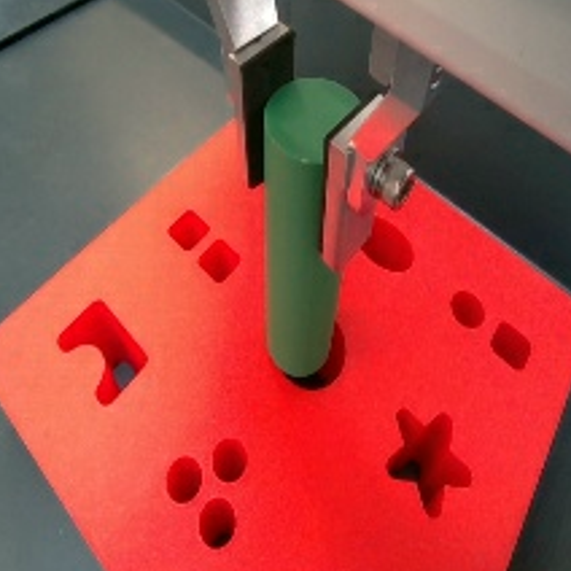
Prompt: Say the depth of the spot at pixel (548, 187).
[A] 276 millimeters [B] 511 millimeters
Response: A

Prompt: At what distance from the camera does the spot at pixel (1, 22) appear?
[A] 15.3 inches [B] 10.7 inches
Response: A

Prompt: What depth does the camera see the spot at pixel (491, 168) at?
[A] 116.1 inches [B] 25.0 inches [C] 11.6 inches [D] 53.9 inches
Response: C

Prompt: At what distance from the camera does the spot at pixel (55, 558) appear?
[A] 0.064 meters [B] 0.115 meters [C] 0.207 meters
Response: C

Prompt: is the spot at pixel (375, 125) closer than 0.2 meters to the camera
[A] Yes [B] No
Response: A

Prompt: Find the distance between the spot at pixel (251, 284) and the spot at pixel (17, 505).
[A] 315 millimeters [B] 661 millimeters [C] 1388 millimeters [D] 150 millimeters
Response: D

